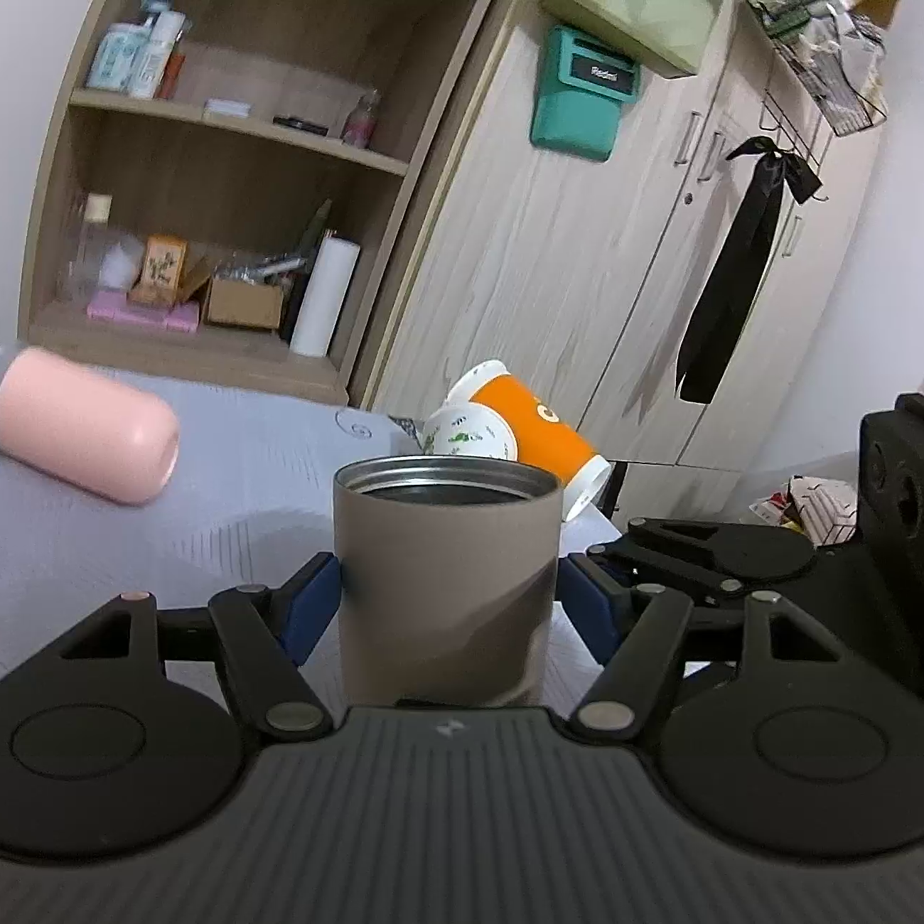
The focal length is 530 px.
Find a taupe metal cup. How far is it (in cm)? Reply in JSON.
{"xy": [446, 546], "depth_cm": 12.7}
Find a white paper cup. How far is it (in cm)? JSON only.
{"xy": [458, 428], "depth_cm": 36.6}
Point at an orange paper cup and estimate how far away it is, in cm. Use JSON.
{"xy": [552, 444], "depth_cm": 41.3}
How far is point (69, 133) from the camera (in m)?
0.457
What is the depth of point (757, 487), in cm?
129.5
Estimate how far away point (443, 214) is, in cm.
62.9
